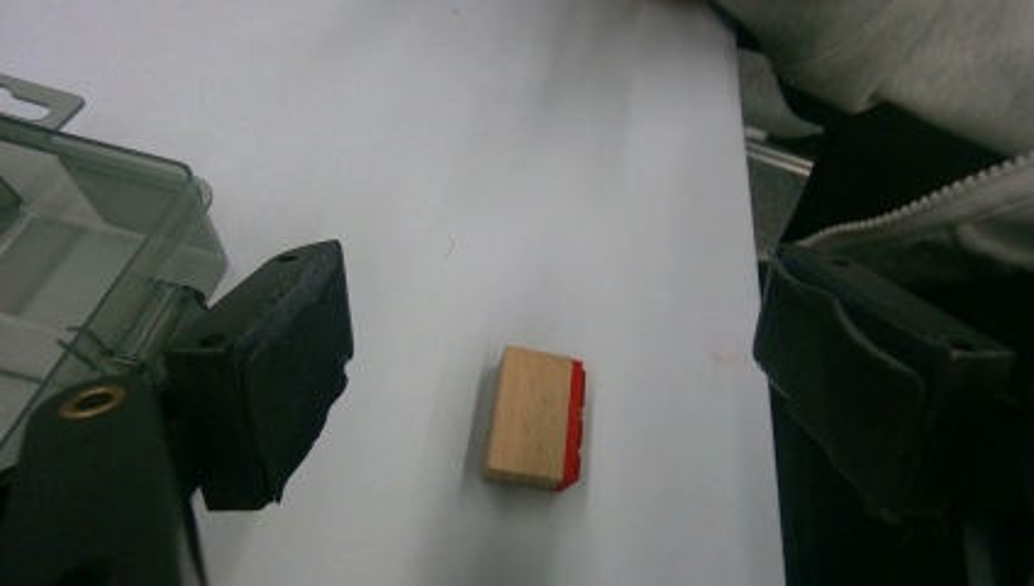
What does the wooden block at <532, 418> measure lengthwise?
Roughly 1.4 inches
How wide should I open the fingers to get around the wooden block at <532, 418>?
Roughly 1.0 inches
